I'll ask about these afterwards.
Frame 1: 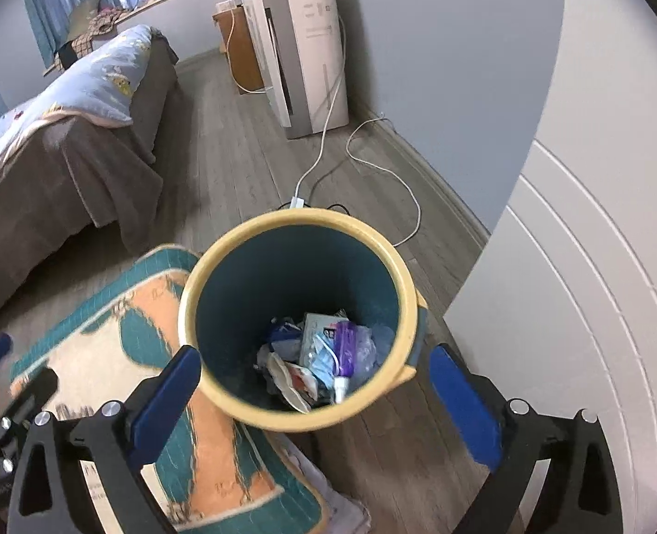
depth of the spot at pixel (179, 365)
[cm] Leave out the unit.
8.7
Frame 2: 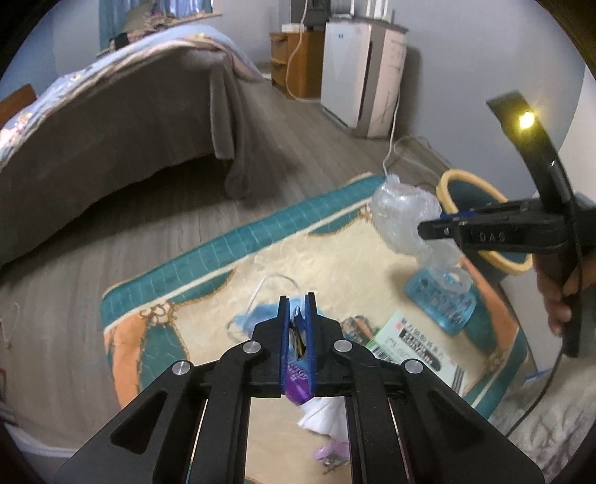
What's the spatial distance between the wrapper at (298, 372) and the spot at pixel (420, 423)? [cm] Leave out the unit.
16.6
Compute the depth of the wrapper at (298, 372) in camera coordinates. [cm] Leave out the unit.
18.6
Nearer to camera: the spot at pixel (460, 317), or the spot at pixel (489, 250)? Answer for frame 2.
spot at pixel (489, 250)
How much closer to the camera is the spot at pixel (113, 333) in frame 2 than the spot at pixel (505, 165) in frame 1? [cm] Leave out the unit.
21.3
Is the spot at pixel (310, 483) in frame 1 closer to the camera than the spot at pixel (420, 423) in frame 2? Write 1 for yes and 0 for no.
0
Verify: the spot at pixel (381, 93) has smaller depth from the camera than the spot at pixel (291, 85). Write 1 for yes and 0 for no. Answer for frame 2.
1
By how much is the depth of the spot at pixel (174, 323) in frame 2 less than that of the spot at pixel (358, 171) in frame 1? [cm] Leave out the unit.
56.5
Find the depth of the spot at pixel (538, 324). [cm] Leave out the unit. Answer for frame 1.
26.0
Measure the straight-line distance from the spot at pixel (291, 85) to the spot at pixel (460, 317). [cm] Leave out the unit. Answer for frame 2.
156.8
